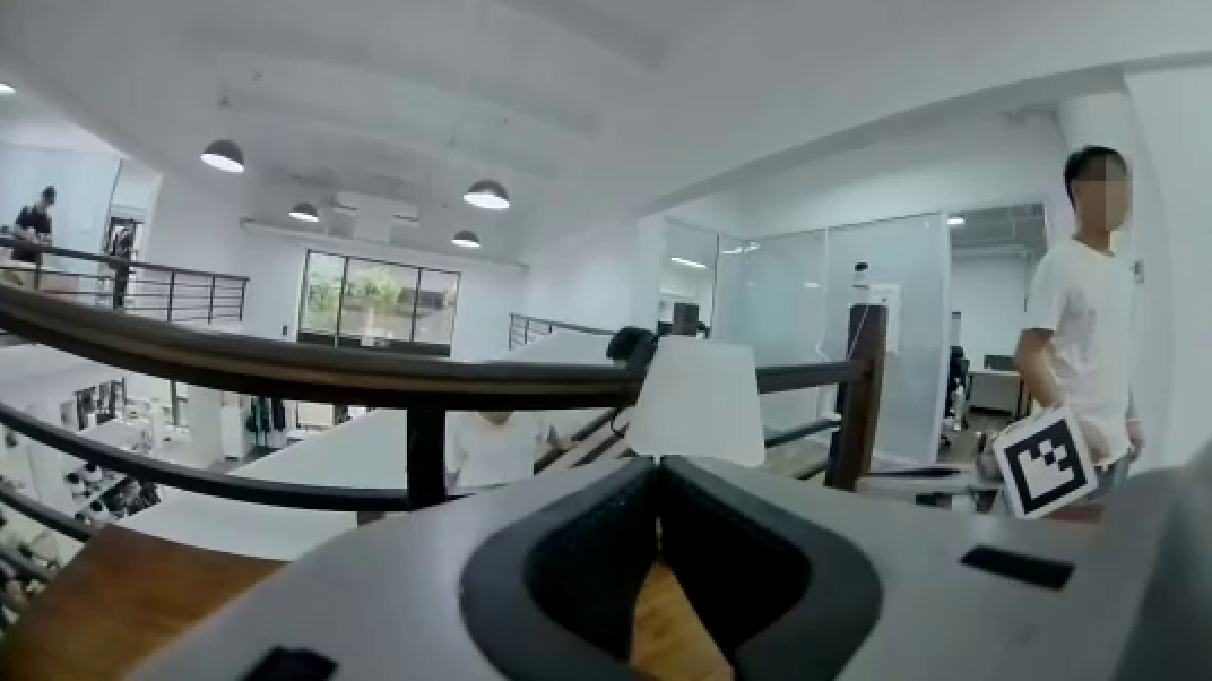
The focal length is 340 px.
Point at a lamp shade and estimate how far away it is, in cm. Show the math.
Pixel: (695, 403)
Edges: (641, 393), (757, 405)
Apparent size = √((757 - 641)² + (405 - 393)²) = 117 px
Real size ≈ 17.5 cm
Distance = focal length · real size / apparent size = 340 · 17.5 / 117 = 50.9 cm
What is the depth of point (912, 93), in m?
1.208
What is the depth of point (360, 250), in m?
5.113
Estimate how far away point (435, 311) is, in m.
5.639
